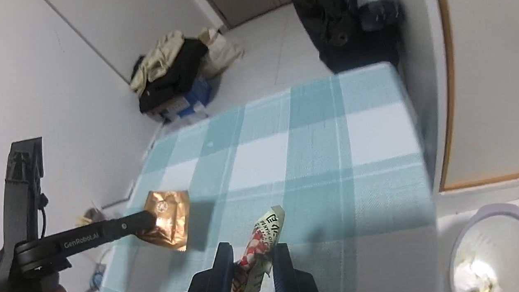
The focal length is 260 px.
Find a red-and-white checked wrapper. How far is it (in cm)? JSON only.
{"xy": [255, 264], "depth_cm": 12.5}
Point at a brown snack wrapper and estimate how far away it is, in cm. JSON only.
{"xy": [170, 206], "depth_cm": 25.3}
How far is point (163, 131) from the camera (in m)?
1.27
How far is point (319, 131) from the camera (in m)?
0.27
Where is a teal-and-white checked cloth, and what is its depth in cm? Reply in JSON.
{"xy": [333, 150], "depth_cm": 24.9}
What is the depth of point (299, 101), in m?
0.32
